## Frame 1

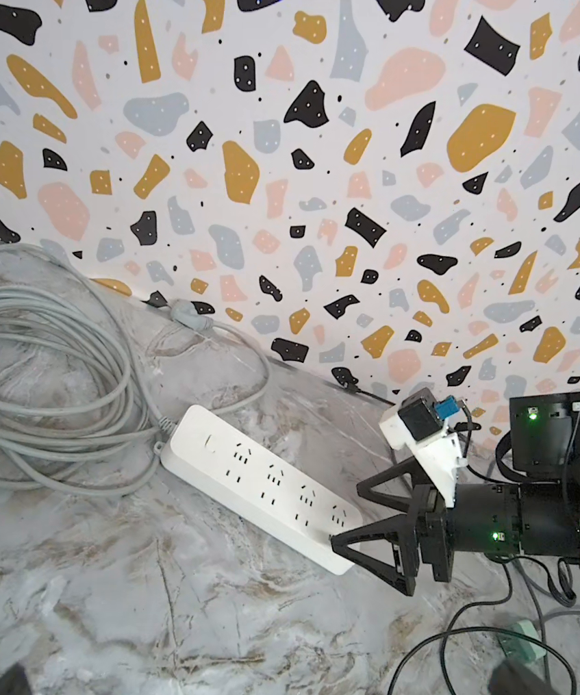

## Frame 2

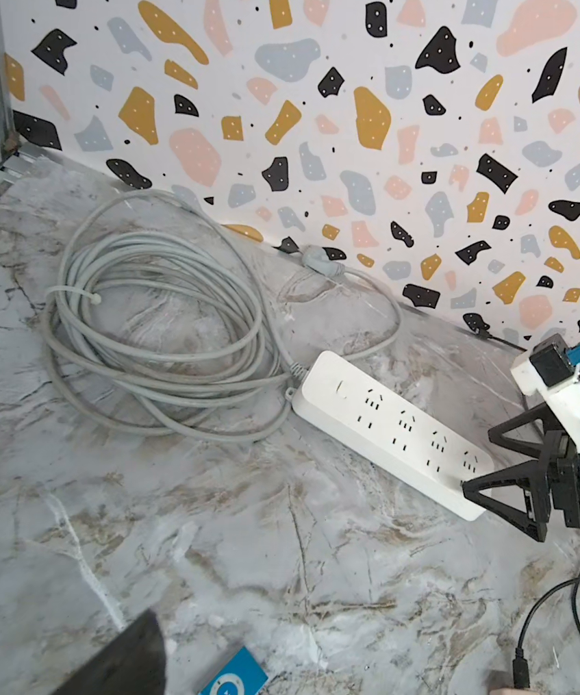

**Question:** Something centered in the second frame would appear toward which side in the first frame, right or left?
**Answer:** left

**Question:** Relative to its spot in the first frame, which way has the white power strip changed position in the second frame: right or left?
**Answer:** right

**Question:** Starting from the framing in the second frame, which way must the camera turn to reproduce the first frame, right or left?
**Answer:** right

